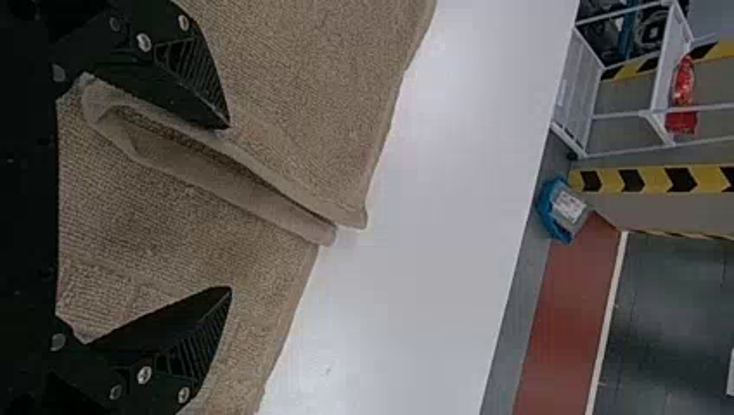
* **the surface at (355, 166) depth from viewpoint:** 25.3 cm
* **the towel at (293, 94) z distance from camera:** 22.5 cm
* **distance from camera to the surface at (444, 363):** 34.0 cm
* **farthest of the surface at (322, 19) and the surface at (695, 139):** the surface at (695, 139)
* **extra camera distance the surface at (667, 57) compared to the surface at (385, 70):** 127.8 cm
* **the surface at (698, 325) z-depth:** 370.0 cm
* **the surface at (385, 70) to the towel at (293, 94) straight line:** 7.3 cm
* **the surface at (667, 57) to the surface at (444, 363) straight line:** 182.8 cm
